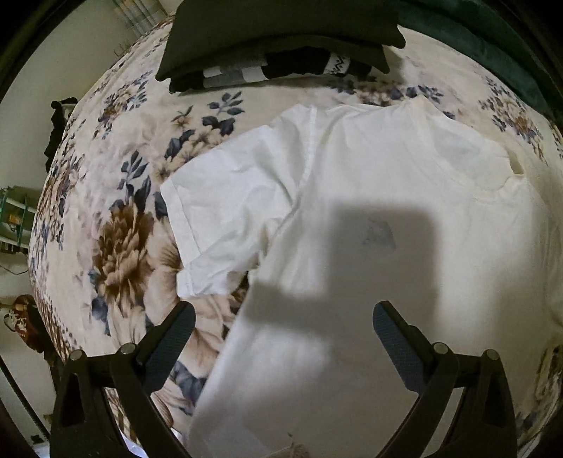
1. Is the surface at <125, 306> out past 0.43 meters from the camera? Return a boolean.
False
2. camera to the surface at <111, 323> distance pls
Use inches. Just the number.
8.5
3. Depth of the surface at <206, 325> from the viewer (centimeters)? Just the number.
19.6
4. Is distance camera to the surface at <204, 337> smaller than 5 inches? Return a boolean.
False
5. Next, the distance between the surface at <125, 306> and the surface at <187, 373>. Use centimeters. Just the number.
11.9
